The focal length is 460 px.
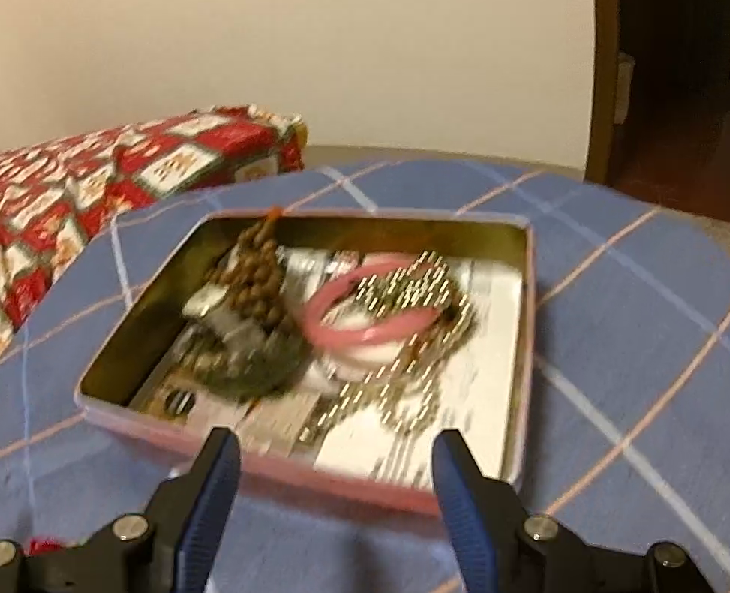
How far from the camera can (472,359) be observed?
0.723ft

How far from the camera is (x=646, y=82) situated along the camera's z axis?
6.730ft

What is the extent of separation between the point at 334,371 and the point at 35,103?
8.199ft

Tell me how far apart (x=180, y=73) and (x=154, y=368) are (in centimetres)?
161.7

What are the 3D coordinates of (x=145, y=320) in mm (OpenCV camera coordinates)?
(-121, 12, 232)

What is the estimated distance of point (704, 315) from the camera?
0.205 meters

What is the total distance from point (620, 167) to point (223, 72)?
1.457 m

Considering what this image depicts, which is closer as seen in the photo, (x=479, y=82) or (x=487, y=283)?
(x=487, y=283)

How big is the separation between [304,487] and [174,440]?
0.185 ft

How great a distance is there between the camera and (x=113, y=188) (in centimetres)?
43.9

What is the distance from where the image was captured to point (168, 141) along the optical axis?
0.524 metres

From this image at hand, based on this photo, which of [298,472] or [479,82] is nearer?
[298,472]

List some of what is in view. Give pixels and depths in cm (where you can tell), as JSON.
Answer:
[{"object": "blue checked tablecloth", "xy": [680, 412], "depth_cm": 17.4}, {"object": "pink bangle", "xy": [380, 329]}, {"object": "pink tin box", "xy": [520, 337]}]

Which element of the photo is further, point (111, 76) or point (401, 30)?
point (111, 76)

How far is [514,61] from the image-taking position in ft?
3.680

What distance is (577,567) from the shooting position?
62mm

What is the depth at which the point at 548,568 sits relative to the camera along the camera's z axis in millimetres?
63

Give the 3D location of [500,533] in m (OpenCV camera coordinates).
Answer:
(0.026, 0.043, 0.075)
